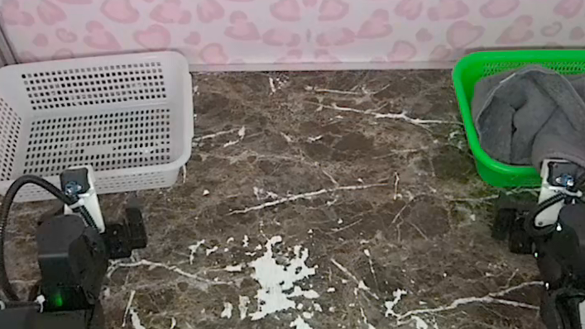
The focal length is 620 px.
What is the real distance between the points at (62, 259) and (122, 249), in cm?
16.1
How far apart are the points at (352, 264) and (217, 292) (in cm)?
21.2
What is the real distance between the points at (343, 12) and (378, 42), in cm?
10.5
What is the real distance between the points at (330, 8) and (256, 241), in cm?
45.9
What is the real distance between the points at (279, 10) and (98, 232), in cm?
54.7
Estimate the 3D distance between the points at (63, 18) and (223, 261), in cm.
56.6
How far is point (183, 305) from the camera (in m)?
0.922
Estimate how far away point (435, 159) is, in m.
1.090
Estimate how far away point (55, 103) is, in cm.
114.0
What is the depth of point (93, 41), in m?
1.224
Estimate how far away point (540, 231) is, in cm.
82.5
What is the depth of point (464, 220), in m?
1.012
